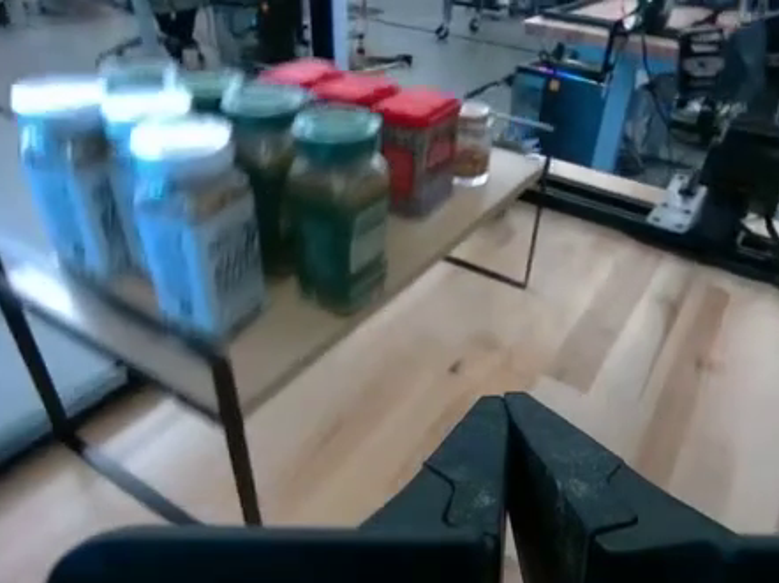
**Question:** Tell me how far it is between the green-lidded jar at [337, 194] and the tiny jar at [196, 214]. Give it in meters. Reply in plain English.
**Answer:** The direct distance between the green-lidded jar at [337, 194] and the tiny jar at [196, 214] works out to 0.068 m.

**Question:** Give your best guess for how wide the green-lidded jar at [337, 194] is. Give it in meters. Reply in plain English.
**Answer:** The green-lidded jar at [337, 194] is roughly 0.054 m across.

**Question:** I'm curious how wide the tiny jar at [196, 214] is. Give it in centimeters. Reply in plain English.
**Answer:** A gripper closing on the tiny jar at [196, 214] needs an opening of about 5.4 cm.

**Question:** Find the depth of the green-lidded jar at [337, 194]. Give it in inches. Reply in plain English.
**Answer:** The green-lidded jar at [337, 194] has a depth from the camera of 11.5 in.

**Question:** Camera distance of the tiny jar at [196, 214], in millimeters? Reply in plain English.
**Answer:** From the lens, the tiny jar at [196, 214] is about 262 mm away.

